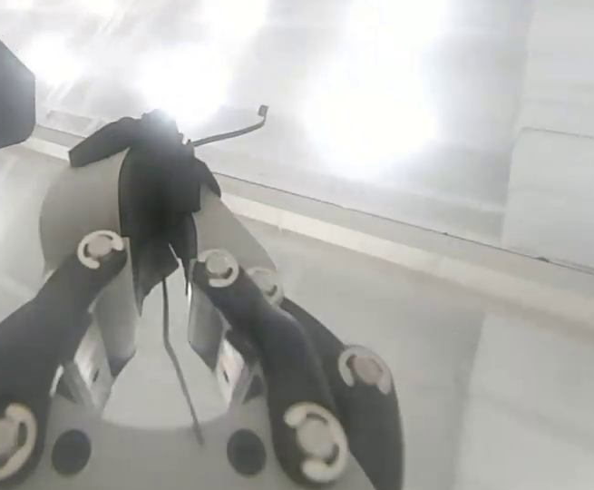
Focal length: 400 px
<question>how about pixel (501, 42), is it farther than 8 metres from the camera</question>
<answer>No</answer>
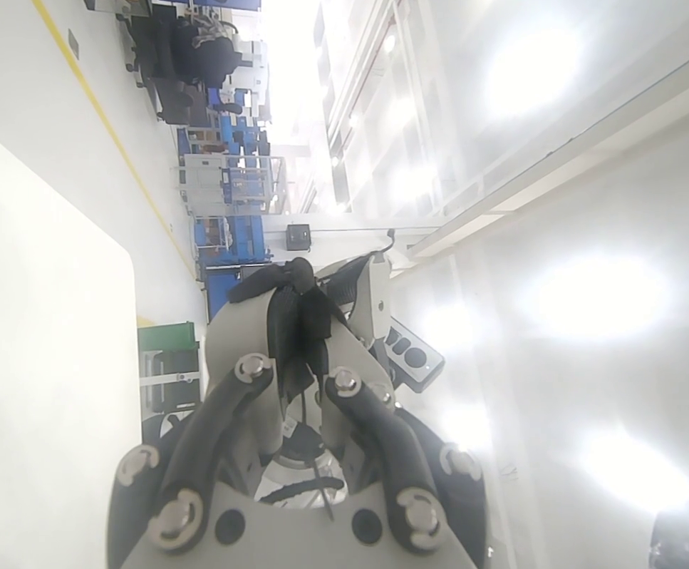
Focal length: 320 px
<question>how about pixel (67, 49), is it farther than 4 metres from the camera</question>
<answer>No</answer>
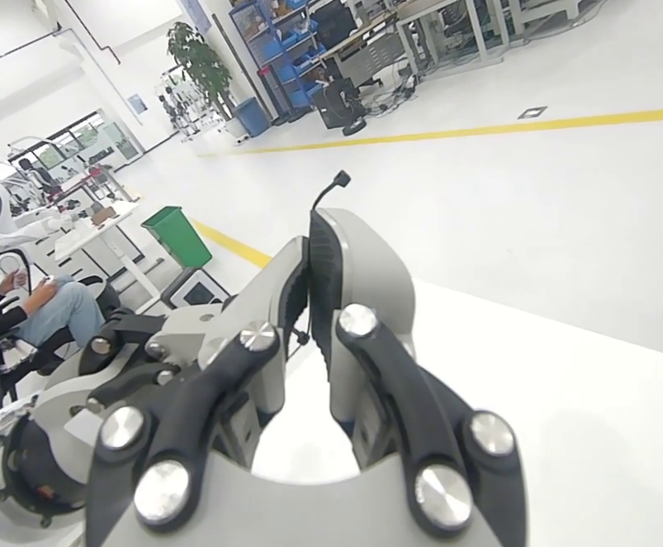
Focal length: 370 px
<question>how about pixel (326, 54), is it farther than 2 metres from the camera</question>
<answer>Yes</answer>
